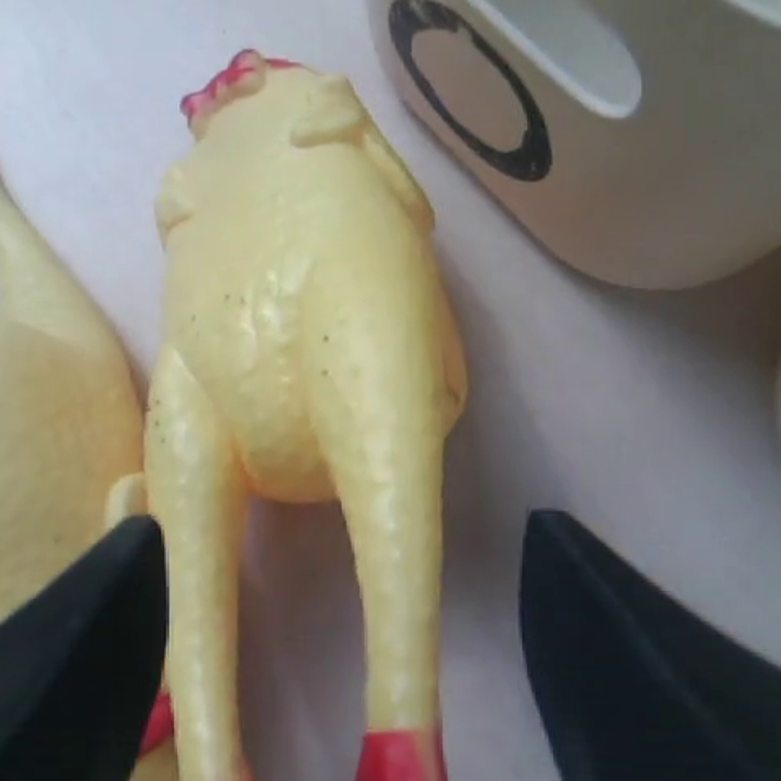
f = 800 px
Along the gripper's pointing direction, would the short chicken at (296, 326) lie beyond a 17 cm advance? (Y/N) N.
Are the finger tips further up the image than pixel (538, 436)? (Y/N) N.
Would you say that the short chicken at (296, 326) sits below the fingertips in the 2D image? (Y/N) N.
